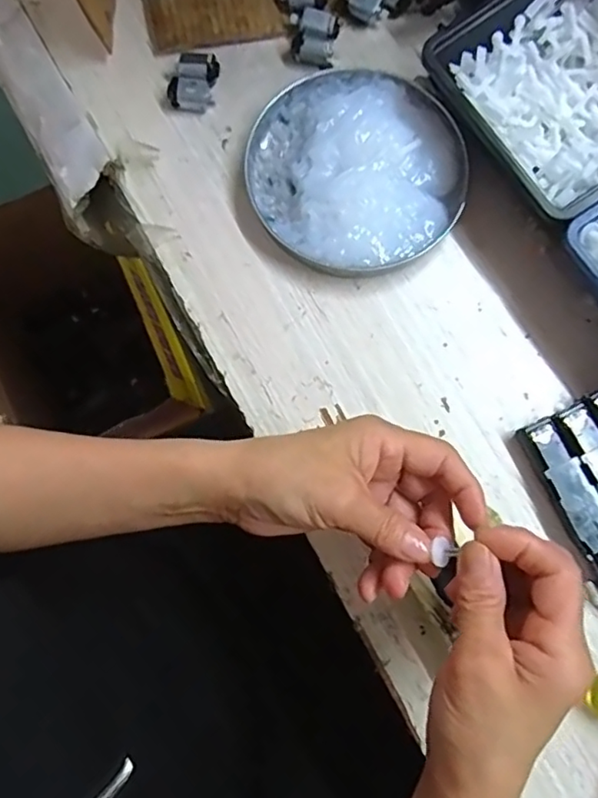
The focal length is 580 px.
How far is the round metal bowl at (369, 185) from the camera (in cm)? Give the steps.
Endpoints: (243, 172), (468, 172)
True span ≈ 14.9 cm
Span in pixels = 468 − 243 = 225 px
Distance = focal length × true span / span in pixels = 580 × 14.9 / 225 = 38.4 cm
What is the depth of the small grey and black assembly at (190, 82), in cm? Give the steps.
Endpoints: (193, 52), (193, 112)
True span ≈ 4.2 cm
Span in pixels = 112 − 52 = 60 px
Distance = focal length × true span / span in pixels = 580 × 4.2 / 60 = 40.6 cm
